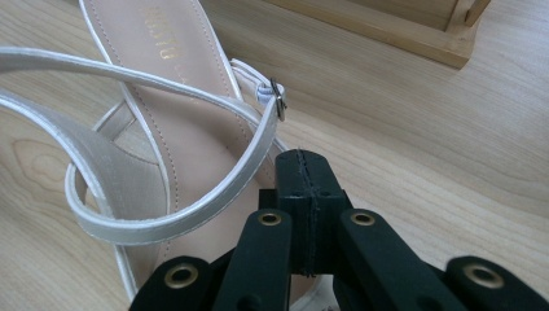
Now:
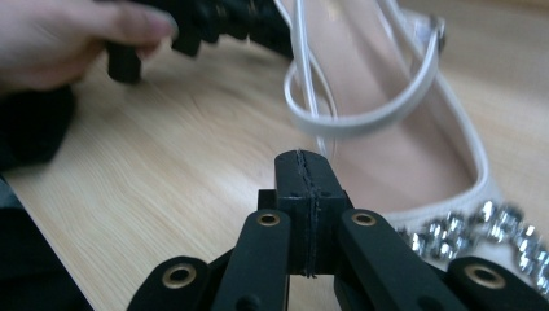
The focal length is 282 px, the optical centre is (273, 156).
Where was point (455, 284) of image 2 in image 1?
on the gripper
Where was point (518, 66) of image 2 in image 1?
[381, 110]
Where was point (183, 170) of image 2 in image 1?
out of view
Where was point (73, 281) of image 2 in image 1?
out of view
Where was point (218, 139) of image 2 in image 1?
[39, 206]
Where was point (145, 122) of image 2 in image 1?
out of view
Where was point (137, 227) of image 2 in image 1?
out of view
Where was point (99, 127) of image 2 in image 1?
out of view
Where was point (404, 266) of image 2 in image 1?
on the gripper
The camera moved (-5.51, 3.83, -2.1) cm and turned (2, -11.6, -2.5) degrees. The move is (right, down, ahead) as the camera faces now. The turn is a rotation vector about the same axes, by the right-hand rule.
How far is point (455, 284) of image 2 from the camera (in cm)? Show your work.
In image 1: it moves with the camera, so can't triangulate
Estimated depth: about 5.5 cm
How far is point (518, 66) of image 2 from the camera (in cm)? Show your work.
In image 1: (381, 110)
Lens distortion: small
With the camera's turn undone = (381, 110) rotated by (-2, 11.6, 2.5) degrees = (454, 122)
Parallax in x = 454 - 518 = -64 px
Pixels from centre = 454 - 273 = 181 px
Depth = (focal length * move right - pixels from centre * move ahead) / parallax = (282 * (-5.51) - 181 * (-2.1)) / (-64) = (-1553.82 - (-380.1)) / (-64) = -1173.72 / (-64) = 18.3 cm
